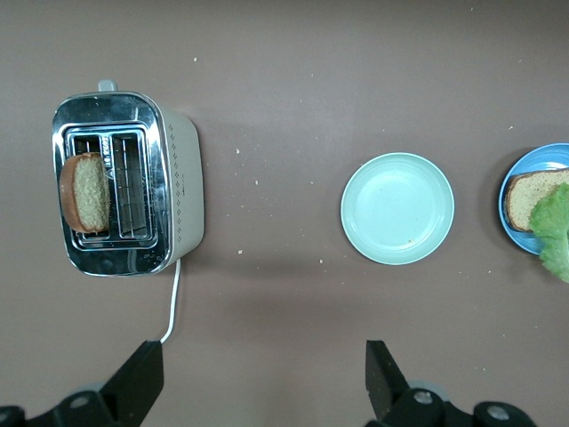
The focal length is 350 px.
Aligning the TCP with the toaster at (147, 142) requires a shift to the left.
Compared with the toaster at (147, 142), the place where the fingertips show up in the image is lower.
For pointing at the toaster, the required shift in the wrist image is up.
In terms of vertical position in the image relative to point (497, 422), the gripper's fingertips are further up.
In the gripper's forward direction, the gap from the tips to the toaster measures 29.6 cm.
